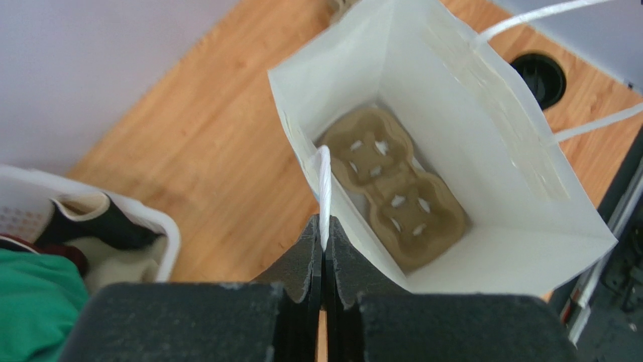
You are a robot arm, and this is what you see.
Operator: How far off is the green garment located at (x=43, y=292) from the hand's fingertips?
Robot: It measures 0.302 meters.
